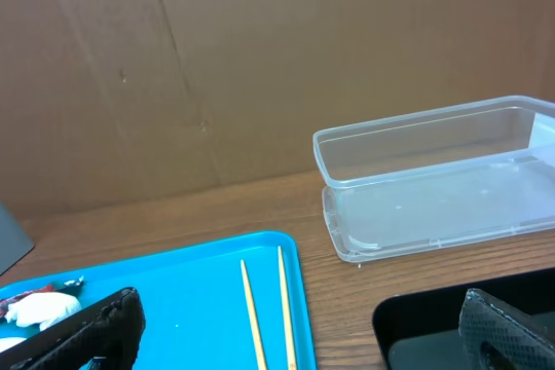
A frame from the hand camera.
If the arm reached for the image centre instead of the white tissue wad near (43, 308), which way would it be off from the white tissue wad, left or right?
Right

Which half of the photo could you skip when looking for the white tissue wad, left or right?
Right

